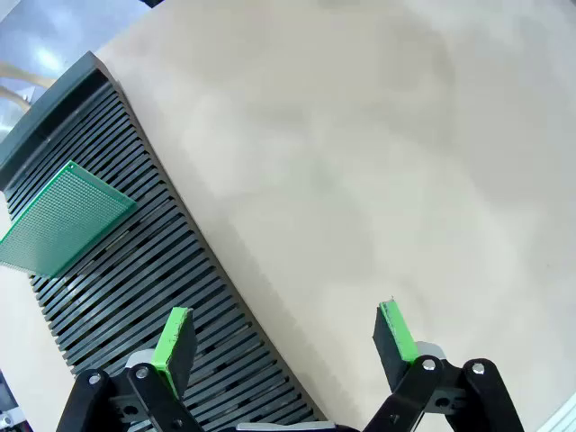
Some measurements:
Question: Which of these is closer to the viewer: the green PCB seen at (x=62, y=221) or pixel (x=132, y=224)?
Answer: the green PCB seen at (x=62, y=221)

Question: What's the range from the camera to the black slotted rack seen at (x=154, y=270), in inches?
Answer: 9.2 in

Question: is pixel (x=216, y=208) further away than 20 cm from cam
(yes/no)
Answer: yes

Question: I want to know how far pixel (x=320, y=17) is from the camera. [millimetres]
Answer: 271 mm

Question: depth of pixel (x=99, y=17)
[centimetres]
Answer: 131.1 cm

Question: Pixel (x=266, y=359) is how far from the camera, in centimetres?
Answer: 21.7 cm

